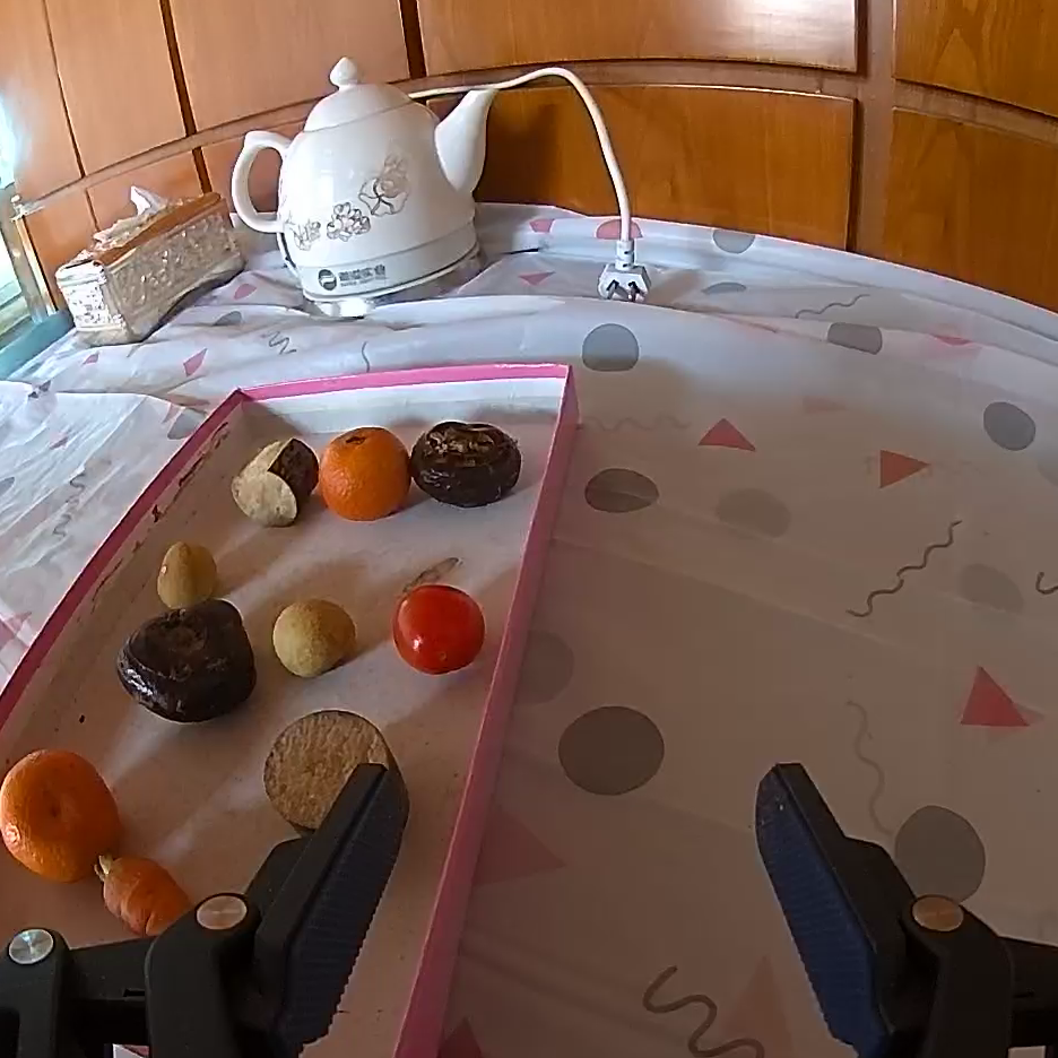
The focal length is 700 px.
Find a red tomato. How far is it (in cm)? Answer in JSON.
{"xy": [438, 627], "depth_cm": 21.3}
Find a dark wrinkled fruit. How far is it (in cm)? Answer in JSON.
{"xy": [187, 664], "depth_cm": 20.1}
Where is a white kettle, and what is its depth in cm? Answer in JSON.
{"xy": [375, 179], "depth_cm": 41.2}
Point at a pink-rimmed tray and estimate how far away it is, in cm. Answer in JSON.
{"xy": [187, 786], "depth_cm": 19.8}
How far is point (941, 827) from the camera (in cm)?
17.8
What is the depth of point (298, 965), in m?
0.067
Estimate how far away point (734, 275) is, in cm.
45.9
